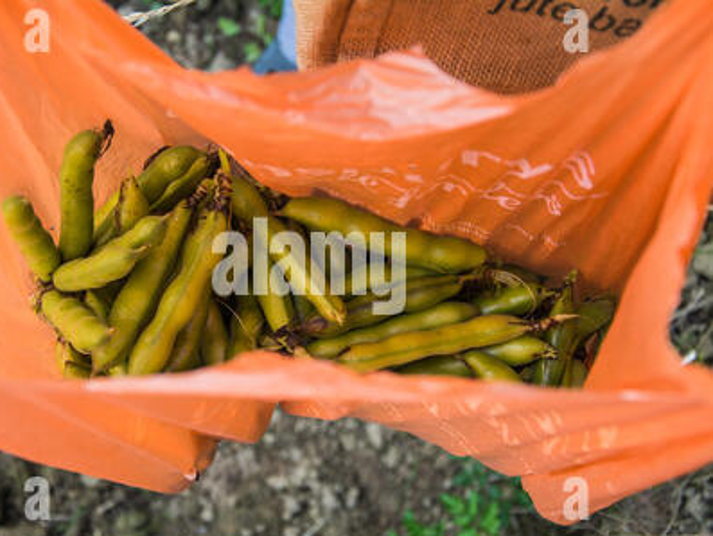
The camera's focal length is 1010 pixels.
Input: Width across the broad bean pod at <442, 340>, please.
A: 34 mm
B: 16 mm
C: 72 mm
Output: B: 16 mm
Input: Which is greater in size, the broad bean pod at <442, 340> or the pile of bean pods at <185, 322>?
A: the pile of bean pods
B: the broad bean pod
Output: A: the pile of bean pods
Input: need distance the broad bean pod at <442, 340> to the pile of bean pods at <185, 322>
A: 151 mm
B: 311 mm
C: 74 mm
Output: A: 151 mm
